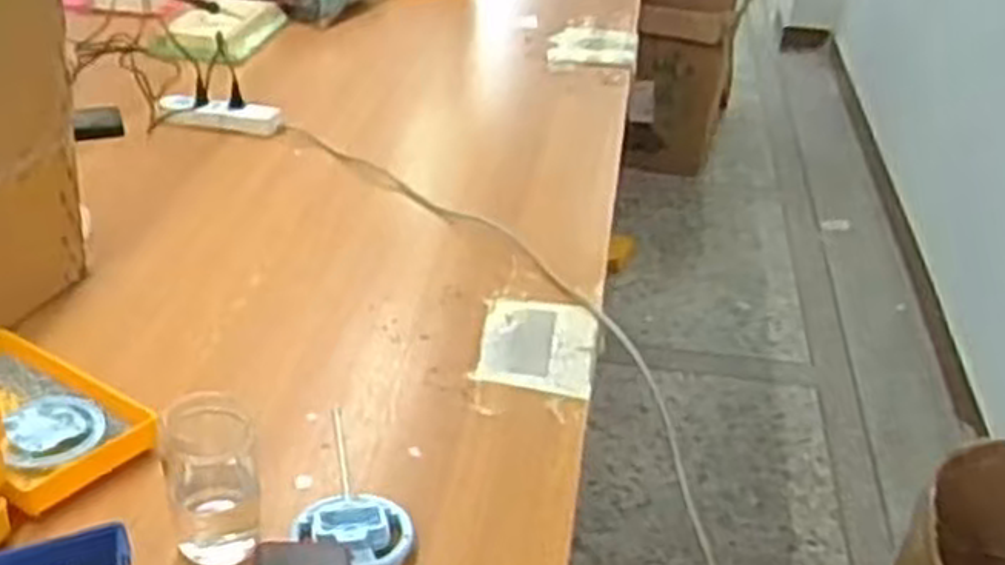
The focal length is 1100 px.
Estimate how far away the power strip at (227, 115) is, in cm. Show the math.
Endpoints: (156, 106), (282, 124)
Real size ≈ 18.9 cm
Apparent size = √((282 − 156)² + (124 − 106)²) = 127 px
Distance = focal length × real size / apparent size = 1100 × 18.9 / 127 = 163.7 cm
